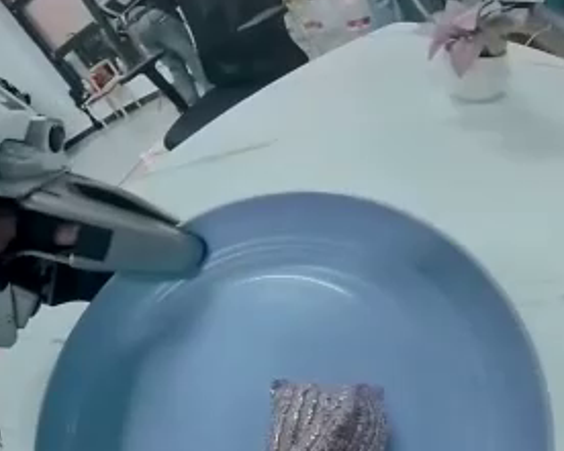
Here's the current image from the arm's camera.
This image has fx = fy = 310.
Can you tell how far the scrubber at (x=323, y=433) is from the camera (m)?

0.092m.

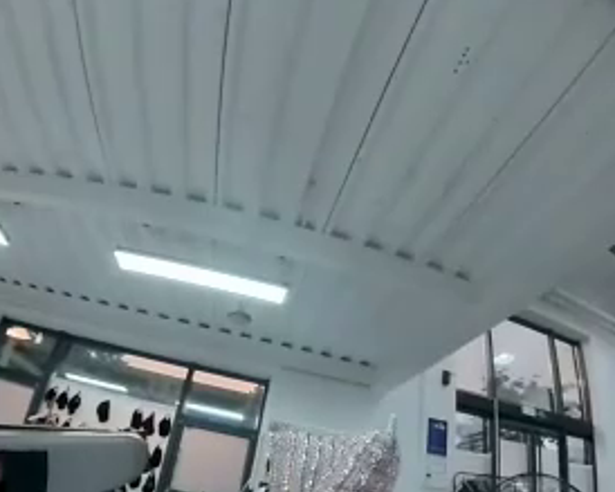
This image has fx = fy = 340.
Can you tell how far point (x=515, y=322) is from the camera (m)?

4.802m.

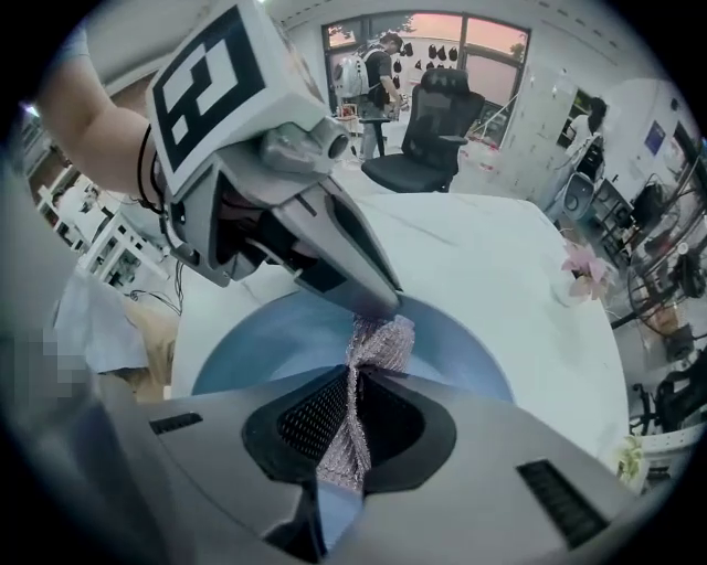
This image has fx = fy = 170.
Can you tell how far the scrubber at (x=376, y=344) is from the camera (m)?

0.092m.

